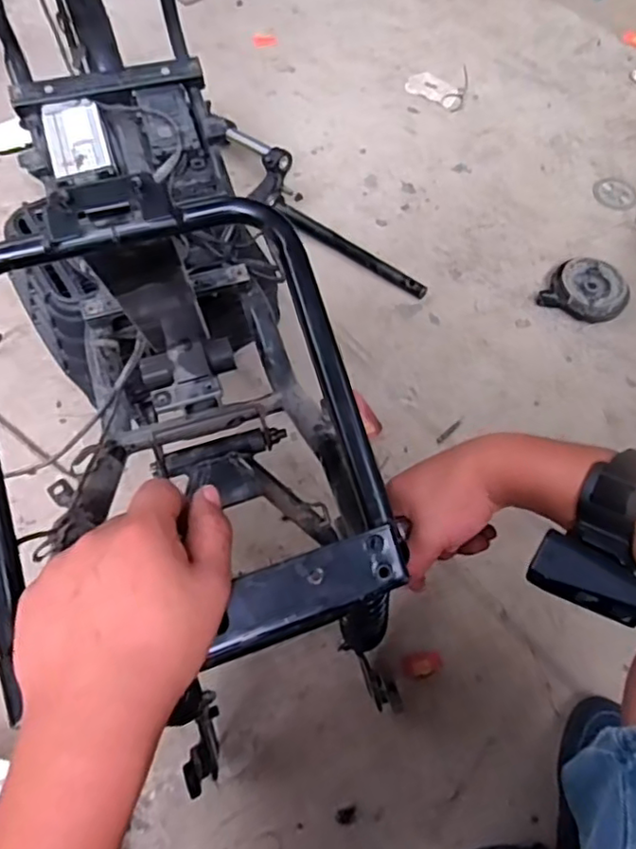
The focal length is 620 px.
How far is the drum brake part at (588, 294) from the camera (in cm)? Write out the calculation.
Opposite edges: (534, 297), (630, 297)
Physical size ≈ 16.5 cm
Size in pixels = 630 − 534 = 96 px
Distance = focal length × physical size / size in pixels = 620 × 16.5 / 96 = 106.6 cm
